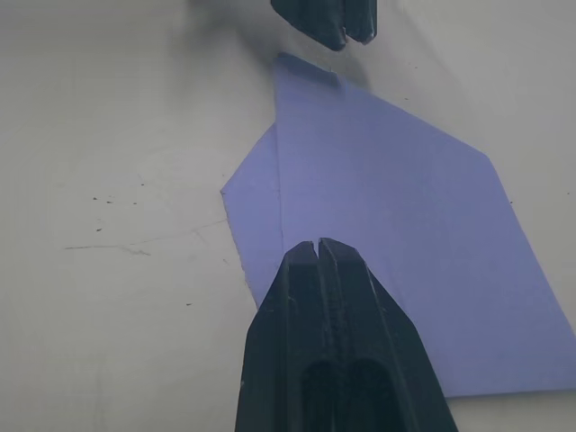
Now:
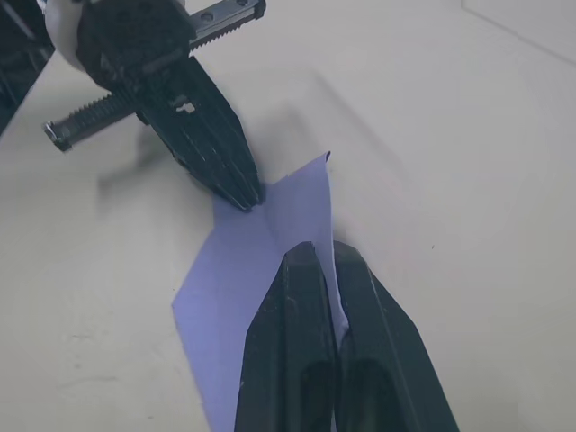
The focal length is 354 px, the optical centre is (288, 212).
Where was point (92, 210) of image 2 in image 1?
[113, 75]
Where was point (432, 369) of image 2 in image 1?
on the gripper
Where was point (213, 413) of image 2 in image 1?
hidden
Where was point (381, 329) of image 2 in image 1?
on the gripper
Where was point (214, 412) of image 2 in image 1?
hidden
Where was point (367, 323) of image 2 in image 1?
on the gripper
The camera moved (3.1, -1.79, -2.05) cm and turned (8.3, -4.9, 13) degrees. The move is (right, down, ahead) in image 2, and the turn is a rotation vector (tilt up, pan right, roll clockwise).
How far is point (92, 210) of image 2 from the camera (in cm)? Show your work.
In image 1: (113, 75)
Lens distortion: small
Without the rotation = (113, 75) rotated by (-8.3, 4.9, -13) degrees = (136, 171)
Disparity in x = 136 − 92 = 44 px
Pixels from centre = 136 − 288 = -152 px
Depth = (focal length × move right − pixels from centre × move ahead) ÷ disparity = (354 × 3.1 − (-152) × (-2.05)) ÷ 44 = (1097.4 − 311.6) ÷ 44 = 785.8 ÷ 44 = 17.9 cm
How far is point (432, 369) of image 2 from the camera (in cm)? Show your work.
In image 1: it moves with the camera, so can't triangulate
Estimated depth ≈ 5.9 cm
